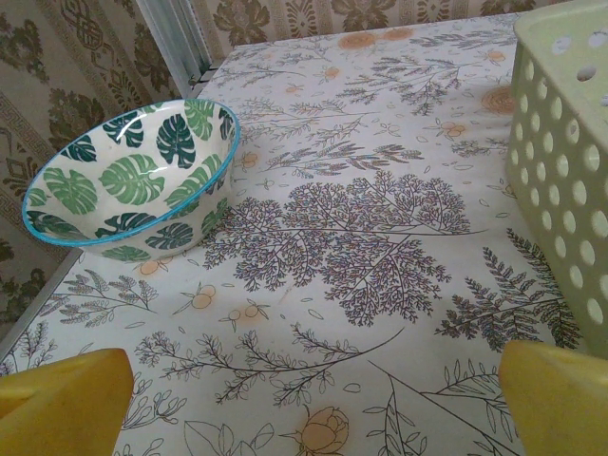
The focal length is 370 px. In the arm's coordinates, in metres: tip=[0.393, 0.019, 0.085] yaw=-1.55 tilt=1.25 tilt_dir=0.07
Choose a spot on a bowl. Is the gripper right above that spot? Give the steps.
Bowl: at (134, 181)
Where the gripper would land: (345, 441)
Offset right in the image ≈ -0.128 m
Offset up in the image ≈ 0.158 m
Image right, in the arm's axes = (cos(yaw), sin(yaw)) = (cos(-1.55), sin(-1.55)) = (0.021, -1.000)
Image up, in the arm's axes = (-sin(yaw), cos(yaw)) = (1.000, 0.021)
Move = offset right × image right + offset up × image up = -0.128 × (0.021, -1.000) + 0.158 × (1.000, 0.021) = (0.155, 0.131) m
Target = tip + move = (0.393, 0.019) + (0.155, 0.131) = (0.548, 0.150) m
Length of the move = √(0.155² + 0.131²) = 0.203 m
Lined up (within 0.02 m)? 0.203 ≥ 0.02, so no
